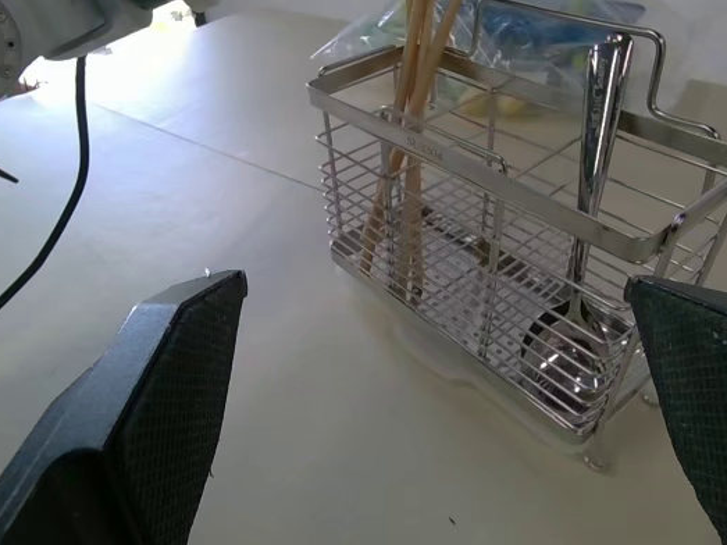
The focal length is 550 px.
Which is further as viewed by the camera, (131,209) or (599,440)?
(131,209)

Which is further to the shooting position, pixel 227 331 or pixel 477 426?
pixel 477 426

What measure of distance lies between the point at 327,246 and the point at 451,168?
199mm

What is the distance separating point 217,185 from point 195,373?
456mm

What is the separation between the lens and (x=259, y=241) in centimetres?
43.5

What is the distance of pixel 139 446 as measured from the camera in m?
0.062

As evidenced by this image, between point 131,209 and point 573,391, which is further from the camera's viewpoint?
point 131,209

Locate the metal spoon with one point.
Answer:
[595,146]

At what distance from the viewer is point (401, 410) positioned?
30.2 cm

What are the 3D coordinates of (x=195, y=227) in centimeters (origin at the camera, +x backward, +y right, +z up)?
(-45.5, -14.0, 3.8)

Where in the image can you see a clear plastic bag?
(527, 36)

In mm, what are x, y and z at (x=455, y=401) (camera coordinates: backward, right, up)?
(-304, 50, -70)

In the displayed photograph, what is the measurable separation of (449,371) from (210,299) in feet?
0.821

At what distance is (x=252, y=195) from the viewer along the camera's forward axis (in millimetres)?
490

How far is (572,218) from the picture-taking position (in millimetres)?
195

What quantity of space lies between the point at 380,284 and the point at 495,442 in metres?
0.128

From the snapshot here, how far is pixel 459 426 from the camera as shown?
11.45 inches

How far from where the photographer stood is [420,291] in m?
0.360

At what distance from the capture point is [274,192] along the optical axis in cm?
49.0
